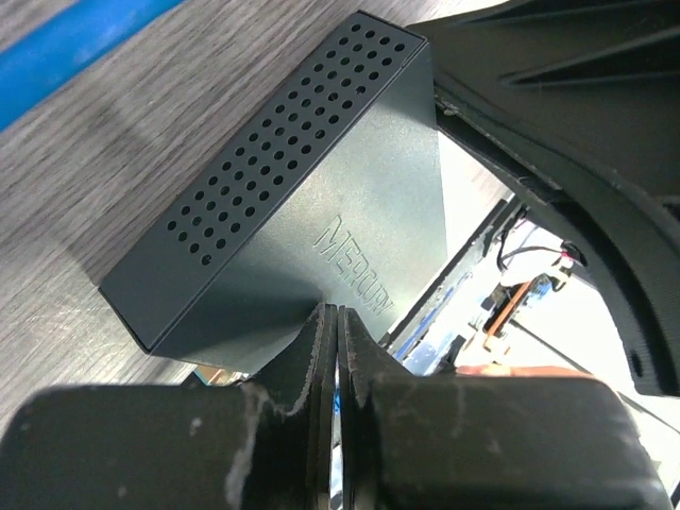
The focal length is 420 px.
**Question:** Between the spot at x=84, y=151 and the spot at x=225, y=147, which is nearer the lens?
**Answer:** The spot at x=84, y=151.

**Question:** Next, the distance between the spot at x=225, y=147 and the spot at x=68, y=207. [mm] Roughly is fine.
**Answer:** ~38 mm.

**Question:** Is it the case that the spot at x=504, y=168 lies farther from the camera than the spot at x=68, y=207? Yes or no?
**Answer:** Yes.

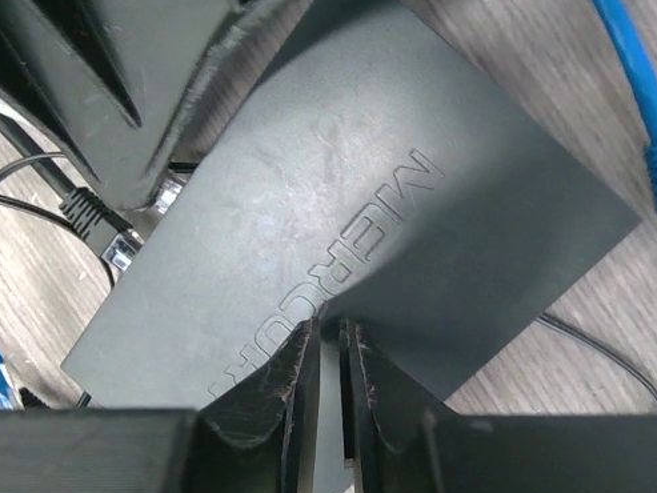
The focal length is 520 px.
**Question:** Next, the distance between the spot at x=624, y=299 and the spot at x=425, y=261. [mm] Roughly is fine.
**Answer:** ~66 mm.

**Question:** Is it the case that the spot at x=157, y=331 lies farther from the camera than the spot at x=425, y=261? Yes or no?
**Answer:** Yes.

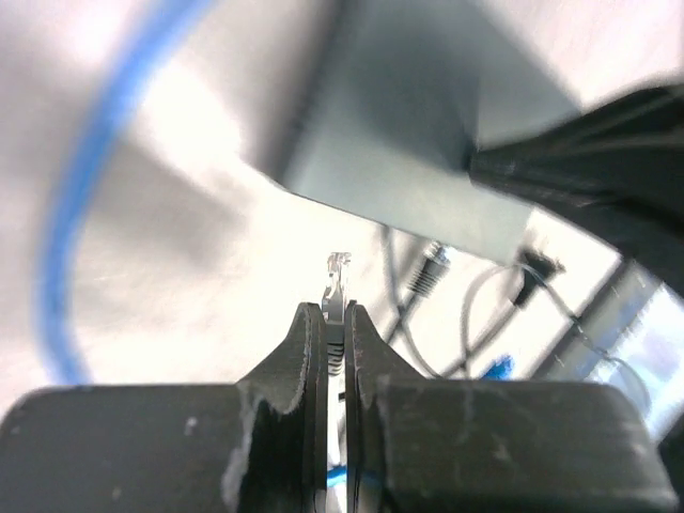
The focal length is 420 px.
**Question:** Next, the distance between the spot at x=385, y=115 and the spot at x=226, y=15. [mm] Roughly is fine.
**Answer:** ~70 mm.

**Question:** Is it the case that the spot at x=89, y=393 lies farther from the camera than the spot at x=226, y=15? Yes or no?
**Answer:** No.

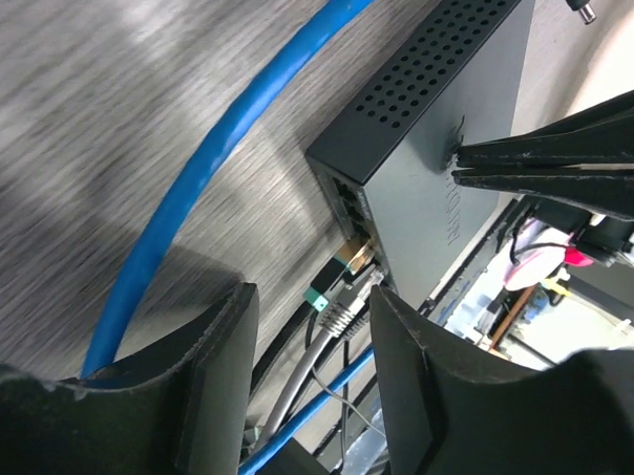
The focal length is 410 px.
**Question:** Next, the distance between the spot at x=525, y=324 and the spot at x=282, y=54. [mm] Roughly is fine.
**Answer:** ~4298 mm.

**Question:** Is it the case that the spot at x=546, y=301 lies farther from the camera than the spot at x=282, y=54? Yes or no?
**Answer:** Yes.

